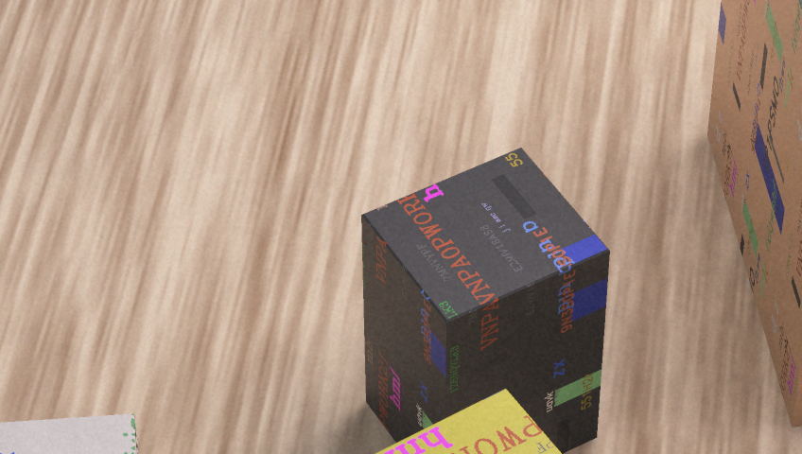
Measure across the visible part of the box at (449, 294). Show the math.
Real span ≈ 10.0 cm
Edges: (363, 288), (605, 305)
Span in pixels = √((605 - 363)² + (305 - 288)²) = 243 px
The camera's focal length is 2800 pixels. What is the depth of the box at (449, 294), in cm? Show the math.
Depth = focal length × real span / span in pixels = 2800 × 10.0 / 243 = 115.2 cm
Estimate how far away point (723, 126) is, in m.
1.274
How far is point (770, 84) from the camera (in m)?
1.170
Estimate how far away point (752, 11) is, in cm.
119.1
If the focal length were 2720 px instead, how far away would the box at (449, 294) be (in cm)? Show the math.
Depth = focal length × real span / span in pixels = 2720 × 10.0 / 243 = 111.9 cm
